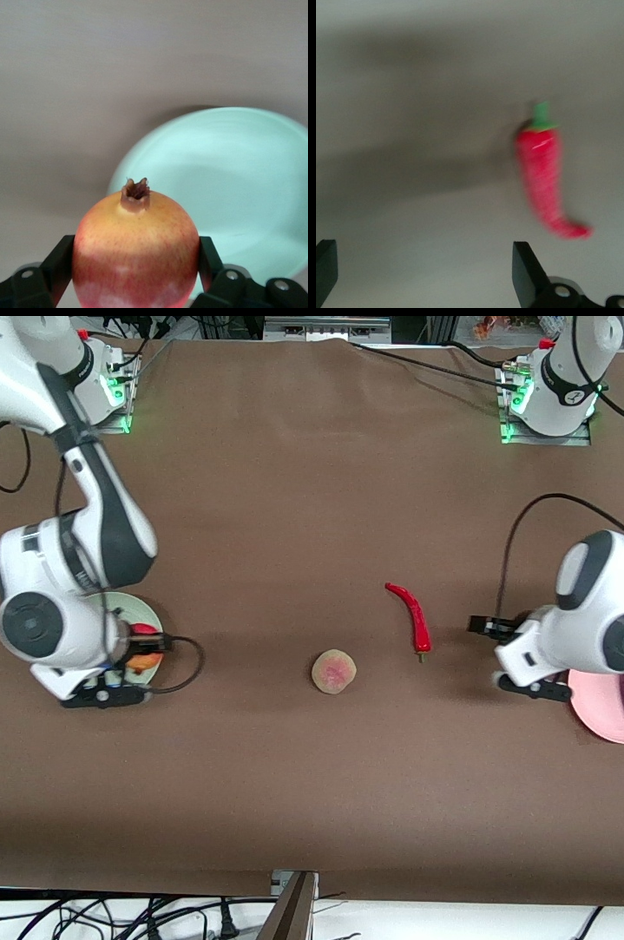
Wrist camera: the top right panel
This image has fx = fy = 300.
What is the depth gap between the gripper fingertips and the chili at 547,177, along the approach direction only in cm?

Around 8.5 cm to go.

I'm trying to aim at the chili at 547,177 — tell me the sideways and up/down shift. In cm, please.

You'd go 9.5 cm right and 1.9 cm up.

